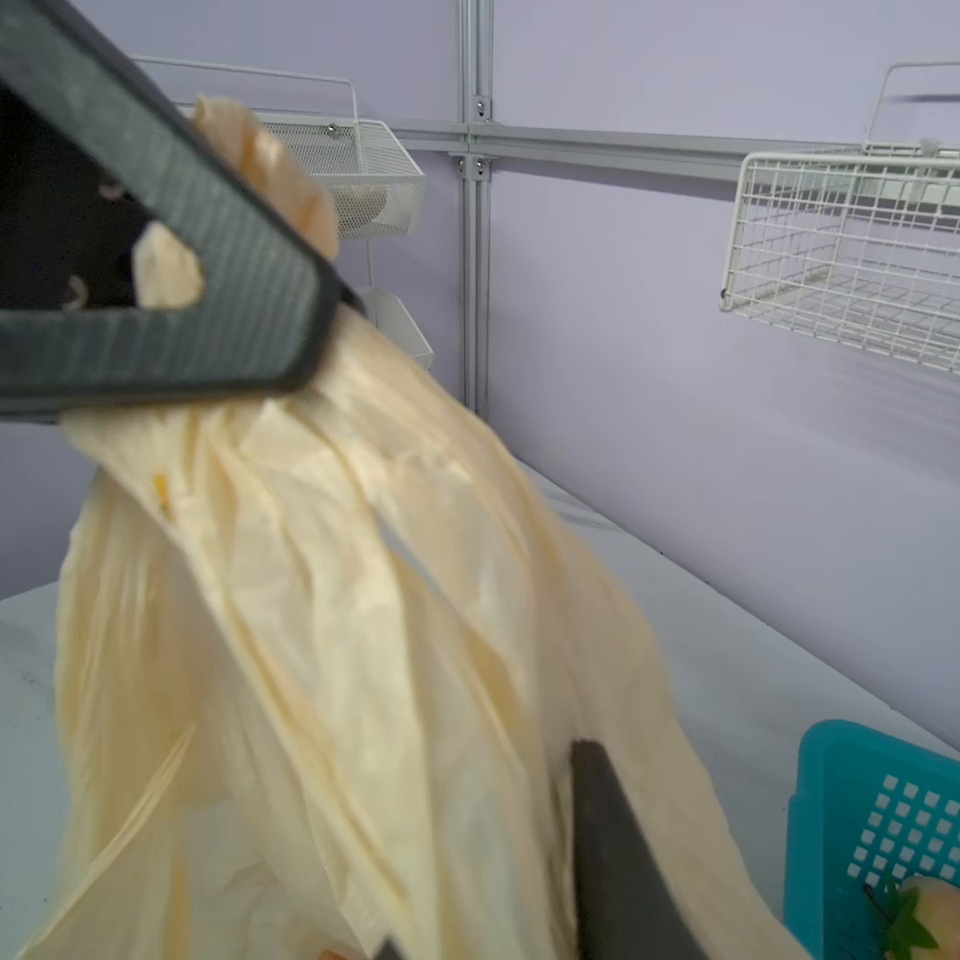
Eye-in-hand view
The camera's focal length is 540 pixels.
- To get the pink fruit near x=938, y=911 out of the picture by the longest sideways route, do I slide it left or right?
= left
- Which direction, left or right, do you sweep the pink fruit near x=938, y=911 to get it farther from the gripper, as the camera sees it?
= right
